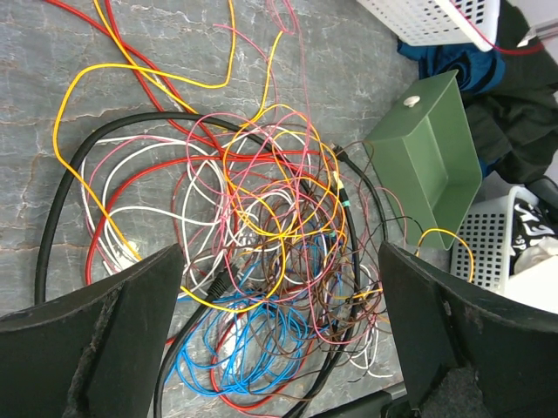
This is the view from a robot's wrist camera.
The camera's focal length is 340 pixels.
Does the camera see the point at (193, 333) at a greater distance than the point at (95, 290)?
Yes.
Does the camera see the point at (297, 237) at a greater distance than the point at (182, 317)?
Yes.
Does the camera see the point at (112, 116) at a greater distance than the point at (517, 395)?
Yes.
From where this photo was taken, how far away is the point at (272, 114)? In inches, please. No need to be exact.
14 inches.
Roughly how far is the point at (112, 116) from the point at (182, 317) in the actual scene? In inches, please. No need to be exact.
7 inches.
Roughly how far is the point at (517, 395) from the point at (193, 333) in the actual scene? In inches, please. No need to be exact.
11 inches.
